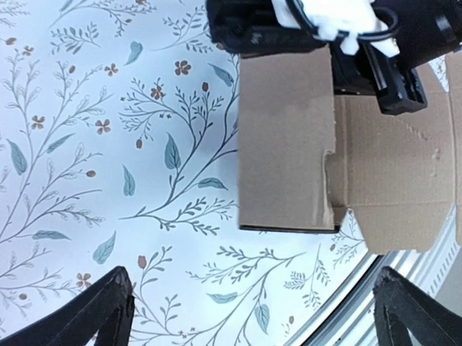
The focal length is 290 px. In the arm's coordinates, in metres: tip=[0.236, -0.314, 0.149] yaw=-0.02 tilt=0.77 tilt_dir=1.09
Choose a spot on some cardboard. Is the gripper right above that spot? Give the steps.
Cardboard: at (322, 155)
Where the gripper would land: (183, 241)
Error right in the picture ~ 0.051 m
Error up in the picture ~ 0.056 m
Picture right, in the arm's axes = (cos(yaw), sin(yaw)) = (cos(-0.02), sin(-0.02)) = (1.000, -0.020)
Picture up, in the arm's axes = (-sin(yaw), cos(yaw)) = (0.020, 1.000)
Move = error right * picture right + error up * picture up = 0.051 * (1.000, -0.020) + 0.056 * (0.020, 1.000) = (0.052, 0.055) m
New position = tip + move = (0.236, -0.314) + (0.052, 0.055) = (0.288, -0.259) m
Distance to move = sqrt(0.052**2 + 0.055**2) = 0.076 m
Lined up (within 0.02 m)? 0.076 >= 0.02, so no
